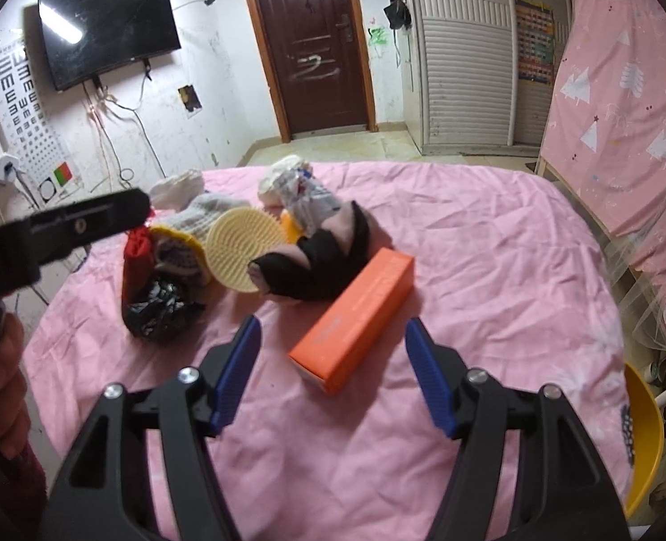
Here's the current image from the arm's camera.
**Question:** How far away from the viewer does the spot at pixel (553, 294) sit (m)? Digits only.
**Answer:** 0.139

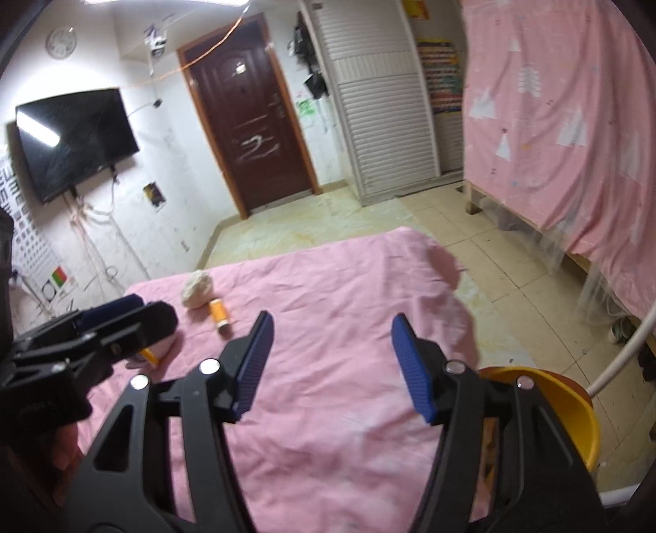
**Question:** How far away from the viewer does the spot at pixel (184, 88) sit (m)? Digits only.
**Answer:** 1.702

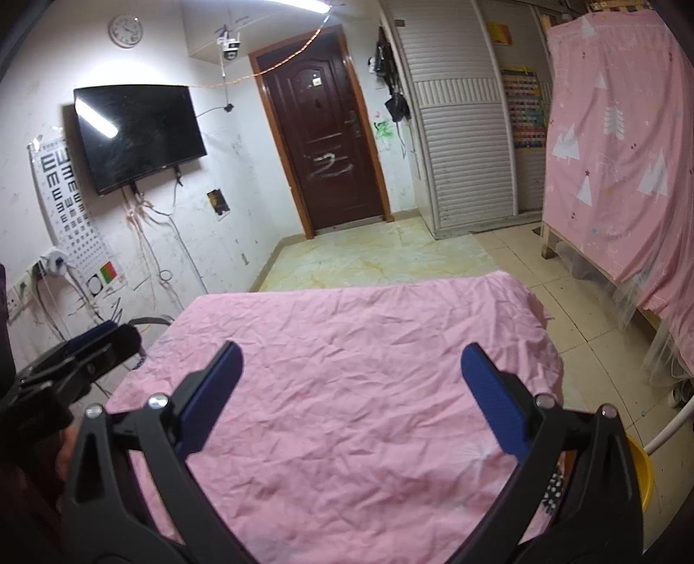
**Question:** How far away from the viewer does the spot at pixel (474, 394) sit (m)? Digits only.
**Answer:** 0.094

